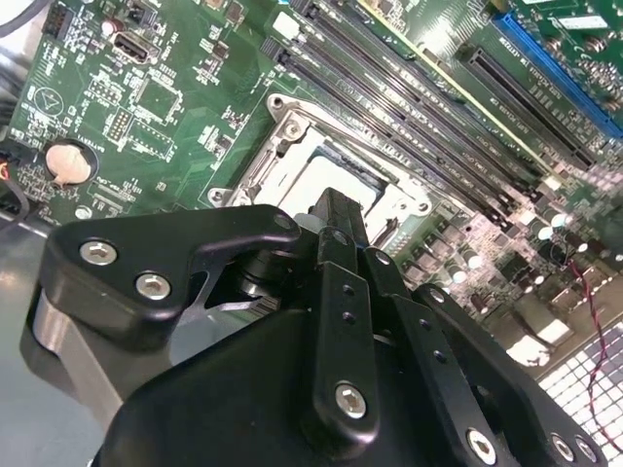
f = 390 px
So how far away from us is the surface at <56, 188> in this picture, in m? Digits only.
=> 0.194
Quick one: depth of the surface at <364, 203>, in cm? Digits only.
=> 20.1
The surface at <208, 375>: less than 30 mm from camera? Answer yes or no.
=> No.
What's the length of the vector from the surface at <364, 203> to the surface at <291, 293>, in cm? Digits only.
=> 10.0
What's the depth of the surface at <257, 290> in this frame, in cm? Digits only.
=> 10.8
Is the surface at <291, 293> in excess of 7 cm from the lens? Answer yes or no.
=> Yes.
